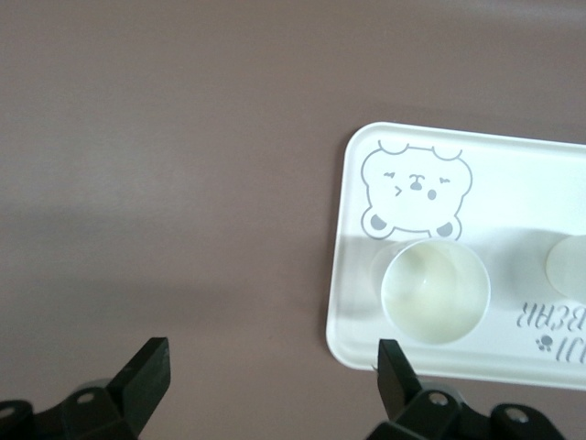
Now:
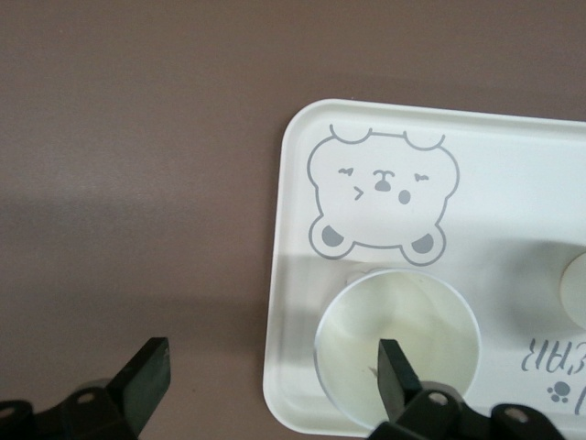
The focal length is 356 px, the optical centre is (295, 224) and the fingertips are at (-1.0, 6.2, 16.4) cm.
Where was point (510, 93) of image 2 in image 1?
[511, 119]
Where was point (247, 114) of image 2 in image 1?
[317, 131]
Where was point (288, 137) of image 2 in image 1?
[349, 149]
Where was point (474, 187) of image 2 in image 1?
[483, 188]
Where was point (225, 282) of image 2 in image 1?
[298, 256]
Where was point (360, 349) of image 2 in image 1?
[397, 306]
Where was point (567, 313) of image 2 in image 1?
[551, 283]
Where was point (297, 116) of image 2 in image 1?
[356, 134]
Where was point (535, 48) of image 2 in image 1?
[529, 87]
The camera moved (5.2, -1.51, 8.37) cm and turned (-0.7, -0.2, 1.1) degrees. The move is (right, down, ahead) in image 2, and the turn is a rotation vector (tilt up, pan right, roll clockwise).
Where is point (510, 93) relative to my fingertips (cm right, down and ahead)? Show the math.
Same point in image 1: (511, 119)
Lens distortion: small
Corrected for the turn = (511, 119) rotated by (0.7, 0.2, -1.1) degrees = (511, 110)
Parallax in y = 110 - 93 = 17 px
Pixels from centre = 110 - 224 = -114 px
Depth = (focal length * move down - pixels from centre * move ahead) / parallax = (356 * (-1.51) - (-114) * 8.37) / 17 = (-537.56 - (-954.18)) / 17 = 416.62 / 17 = 24.5 cm
Right of the camera = (x - centre x) * depth / focal length = (510 - 295) * 24.5 / 356 = 14.8 cm
Down from the camera = (y - centre y) * depth / focal length = (93 - 224) * 24.5 / 356 = -9.0 cm
From the fingertips = (right, down, depth) - fingertips = (14.8, -9.0, 24.5) - (-1.0, 6.2, 16.4) = (15.8, -15.2, 8.1) cm
Between the fingers? no
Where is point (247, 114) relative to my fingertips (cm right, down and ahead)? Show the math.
Same point in image 1: (317, 131)
Lens distortion: small
Corrected for the turn = (317, 131) rotated by (0.7, 0.2, -1.1) degrees = (316, 126)
Parallax in x = 316 - 247 = 69 px
Pixels from centre = 316 - 295 = 21 px
Depth = (focal length * move right - pixels from centre * move ahead) / parallax = (356 * 5.2 - 21 * 8.37) / 69 = (1851.2 - 175.77) / 69 = 1675.43 / 69 = 24.3 cm
Right of the camera = (x - centre x) * depth / focal length = (247 - 295) * 24.3 / 356 = -3.3 cm
Down from the camera = (y - centre y) * depth / focal length = (114 - 224) * 24.3 / 356 = -7.5 cm
From the fingertips = (right, down, depth) - fingertips = (-3.3, -7.5, 24.3) - (-1.0, 6.2, 16.4) = (-2.3, -13.7, 7.9) cm
Between the fingers? no
